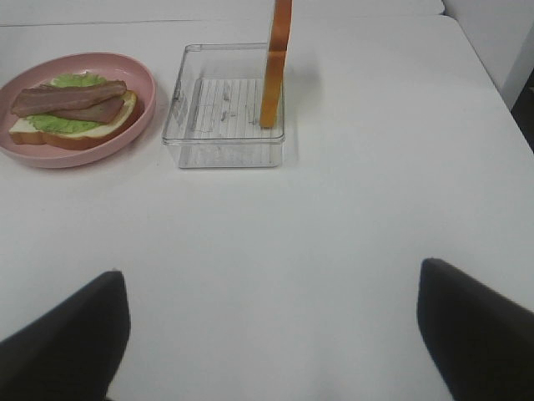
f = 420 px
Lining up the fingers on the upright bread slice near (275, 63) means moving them 1.7 cm right and 3.5 cm up.
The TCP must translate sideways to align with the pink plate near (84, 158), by 19.7 cm left.
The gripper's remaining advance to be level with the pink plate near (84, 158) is 35.2 cm.
